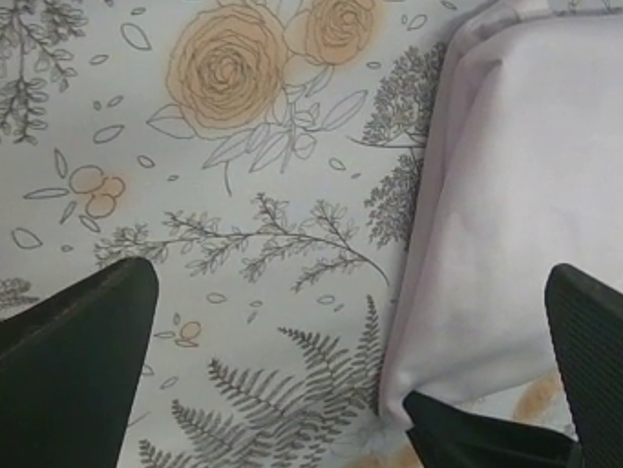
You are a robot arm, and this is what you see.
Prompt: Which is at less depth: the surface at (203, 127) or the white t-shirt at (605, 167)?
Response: The surface at (203, 127) is in front.

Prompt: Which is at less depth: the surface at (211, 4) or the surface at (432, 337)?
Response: The surface at (211, 4) is in front.

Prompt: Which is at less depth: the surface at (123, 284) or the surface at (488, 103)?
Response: The surface at (123, 284) is in front.

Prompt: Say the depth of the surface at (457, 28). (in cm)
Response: Close to 25.6cm.

